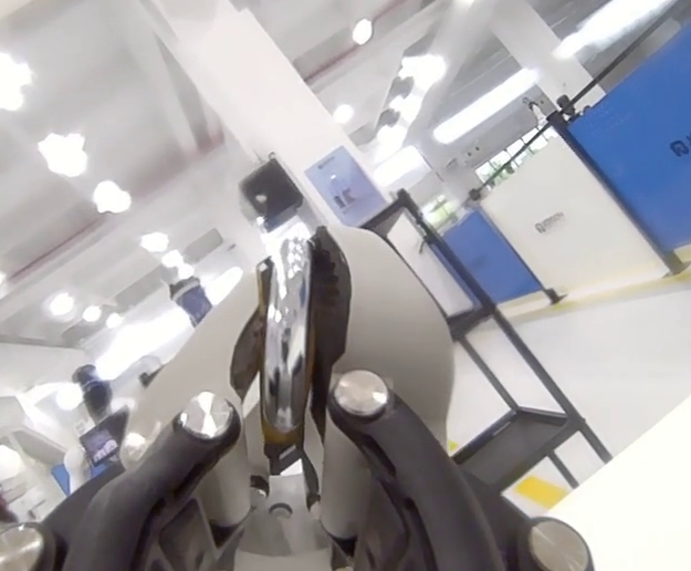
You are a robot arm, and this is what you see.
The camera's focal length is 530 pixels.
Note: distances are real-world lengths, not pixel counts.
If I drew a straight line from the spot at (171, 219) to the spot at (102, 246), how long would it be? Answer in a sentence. My estimate is 88cm.
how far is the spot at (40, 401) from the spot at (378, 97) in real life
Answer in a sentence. The distance is about 571cm.
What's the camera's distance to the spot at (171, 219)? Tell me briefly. Maybe 638cm.
